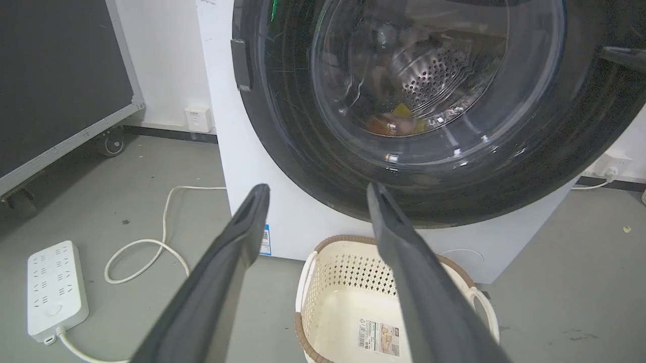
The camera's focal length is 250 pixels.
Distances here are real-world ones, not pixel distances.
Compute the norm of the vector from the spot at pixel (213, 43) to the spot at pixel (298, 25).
12.0 centimetres.

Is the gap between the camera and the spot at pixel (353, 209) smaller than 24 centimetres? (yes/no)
No.

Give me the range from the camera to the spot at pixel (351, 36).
33.3 centimetres.

